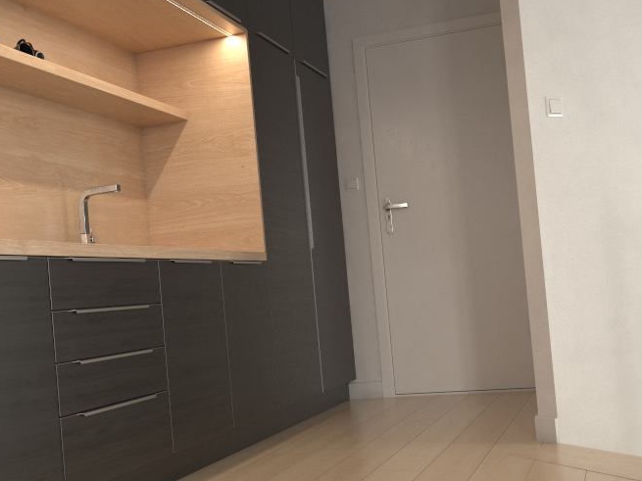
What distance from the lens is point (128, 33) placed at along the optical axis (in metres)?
3.96

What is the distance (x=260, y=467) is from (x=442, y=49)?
2.80 meters

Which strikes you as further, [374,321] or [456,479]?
[374,321]

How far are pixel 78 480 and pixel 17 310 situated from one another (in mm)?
553

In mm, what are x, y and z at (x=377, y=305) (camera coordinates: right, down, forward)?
(334, 381, 5092)

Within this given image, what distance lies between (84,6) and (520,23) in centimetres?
174

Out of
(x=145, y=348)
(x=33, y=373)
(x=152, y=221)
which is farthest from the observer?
(x=152, y=221)

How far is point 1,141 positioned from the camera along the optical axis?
3.28 m

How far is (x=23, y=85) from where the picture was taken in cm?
332

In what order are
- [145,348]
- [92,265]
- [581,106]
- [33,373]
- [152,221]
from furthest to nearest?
[152,221], [581,106], [145,348], [92,265], [33,373]

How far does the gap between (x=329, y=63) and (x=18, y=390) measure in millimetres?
3379

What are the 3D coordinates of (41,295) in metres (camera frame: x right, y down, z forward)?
(-0.79, 0.16, 2.47)

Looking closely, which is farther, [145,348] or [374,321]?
[374,321]

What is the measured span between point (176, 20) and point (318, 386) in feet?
6.37

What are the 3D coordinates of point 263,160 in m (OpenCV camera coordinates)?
(-0.27, -0.38, 4.11)

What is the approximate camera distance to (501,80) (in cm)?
490

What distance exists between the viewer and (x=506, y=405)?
14.2 feet

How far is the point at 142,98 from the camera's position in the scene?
379 cm

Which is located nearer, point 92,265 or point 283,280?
point 92,265

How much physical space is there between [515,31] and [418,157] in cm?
175

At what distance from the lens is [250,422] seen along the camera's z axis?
12.4 feet

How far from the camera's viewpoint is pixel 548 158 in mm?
3299

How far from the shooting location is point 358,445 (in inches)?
139
